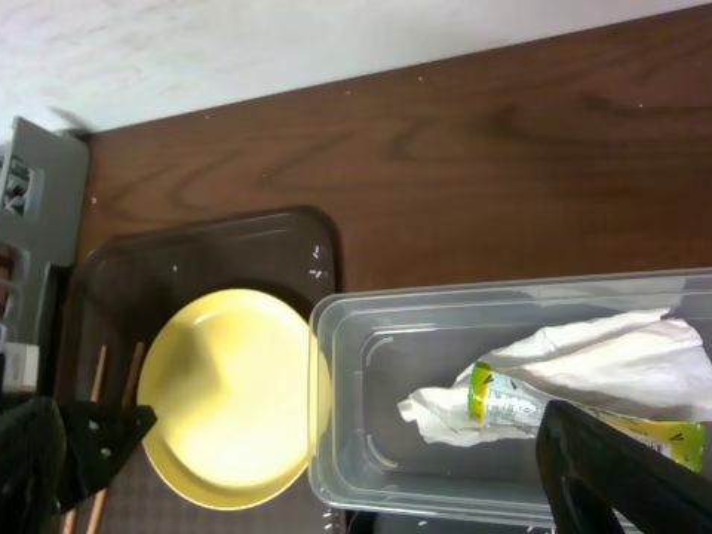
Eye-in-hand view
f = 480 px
Does the green-and-yellow wrapper seen at column 513, row 401 lie left or right of the jaws? Horizontally, the green-and-yellow wrapper seen at column 513, row 401 is offset from the gripper to the right.
Sideways, where's the crumpled napkin seen at column 626, row 364 compared to the fingertips? The arm's lateral step to align the jaws with the crumpled napkin seen at column 626, row 364 is 8.7 inches to the right.
how far from the round yellow plate seen at column 232, row 393 are the gripper tips right now Distance from the claw tips to the round yellow plate seen at column 232, row 393 is estimated at 13.9 inches.
What's the distance from my viewpoint to the crumpled napkin seen at column 626, row 364? Relative to the camera, the crumpled napkin seen at column 626, row 364 sits at a depth of 12.5 inches.
